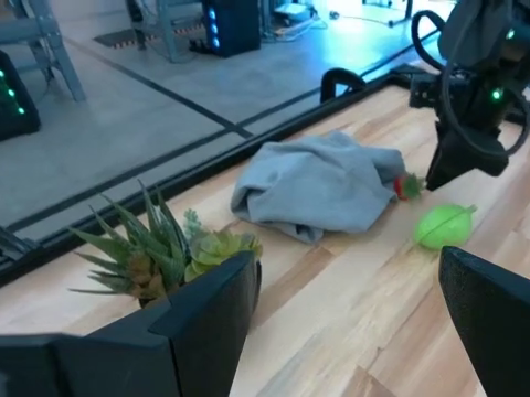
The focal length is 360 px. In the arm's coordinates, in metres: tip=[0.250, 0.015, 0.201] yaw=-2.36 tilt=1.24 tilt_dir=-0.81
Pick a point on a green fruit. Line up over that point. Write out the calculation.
Green fruit: at (443, 229)
Where the gripper would land: below the image
Error right in the image ≈ 0.144 m
Error up in the image ≈ 0.212 m
Image right, in the arm's axes = (cos(yaw), sin(yaw)) = (cos(-2.36), sin(-2.36)) = (-0.710, -0.704)
Image up, in the arm's axes = (-sin(yaw), cos(yaw)) = (0.704, -0.710)
Move = error right × image right + error up × image up = 0.144 × (-0.710, -0.704) + 0.212 × (0.704, -0.710) = (0.047, -0.252) m
Target = tip + move = (0.250, 0.015) + (0.047, -0.252) = (0.297, -0.237) m
Length of the move = √(0.047² + (-0.252)²) = 0.256 m
Lined up to begin with (within 0.02 m)? 0.256 ≥ 0.02, so no
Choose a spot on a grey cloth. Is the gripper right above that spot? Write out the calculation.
Grey cloth: at (315, 181)
Where the gripper would land: below the image
Error right in the image ≈ 0.003 m
Error up in the image ≈ 0.273 m
Image right, in the arm's axes = (cos(yaw), sin(yaw)) = (cos(-2.36), sin(-2.36)) = (-0.710, -0.704)
Image up, in the arm's axes = (-sin(yaw), cos(yaw)) = (0.704, -0.710)
Move = error right × image right + error up × image up = 0.003 × (-0.710, -0.704) + 0.273 × (0.704, -0.710) = (0.190, -0.196) m
Target = tip + move = (0.250, 0.015) + (0.190, -0.196) = (0.440, -0.181) m
Length of the move = √(0.190² + (-0.196)²) = 0.273 m
Lined up (within 0.02 m)? 0.273 ≥ 0.02, so no
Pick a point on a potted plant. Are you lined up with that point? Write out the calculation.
Potted plant: at (162, 254)
Where the gripper would land: below the image
Error right in the image ≈ -0.117 m
Error up in the image ≈ 0.115 m
Image right, in the arm's axes = (cos(yaw), sin(yaw)) = (cos(-2.36), sin(-2.36)) = (-0.710, -0.704)
Image up, in the arm's axes = (-sin(yaw), cos(yaw)) = (0.704, -0.710)
Move = error right × image right + error up × image up = -0.117 × (-0.710, -0.704) + 0.115 × (0.704, -0.710) = (0.164, 0.001) m
Target = tip + move = (0.250, 0.015) + (0.164, 0.001) = (0.414, 0.016) m
Length of the move = √(0.164² + 0.001²) = 0.164 m
Lined up (within 0.02 m)? 0.164 ≥ 0.02, so no
